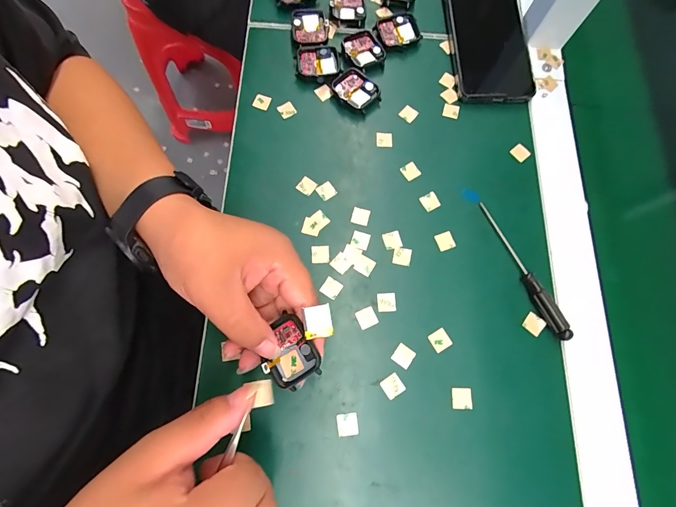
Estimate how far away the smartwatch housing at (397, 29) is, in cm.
36.7
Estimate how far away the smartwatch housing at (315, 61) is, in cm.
35.2
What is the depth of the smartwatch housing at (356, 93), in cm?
34.6
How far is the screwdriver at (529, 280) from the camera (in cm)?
29.6
